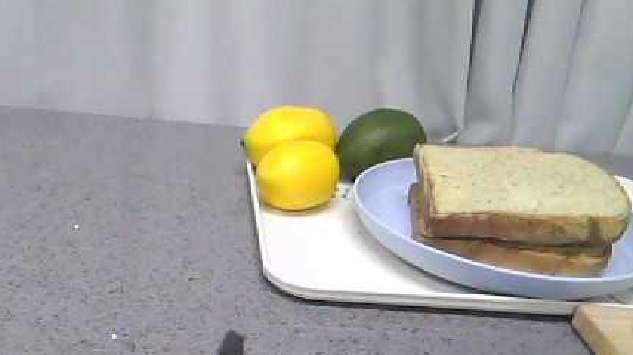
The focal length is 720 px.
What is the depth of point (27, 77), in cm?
77.7
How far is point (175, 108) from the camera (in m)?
0.799
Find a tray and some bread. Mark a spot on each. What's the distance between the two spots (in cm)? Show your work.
Tray: at (321, 253), depth ≈ 54.5 cm
Bread: at (522, 194), depth ≈ 52.4 cm
Gap across the image ≈ 14.7 cm
Depth gap = 54.5 - 52.4 = 2.1 cm
Total distance = √(gap across the image² + depth gap²) = √(14.7² + 2.1²) = 14.8 cm
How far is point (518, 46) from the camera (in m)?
0.764
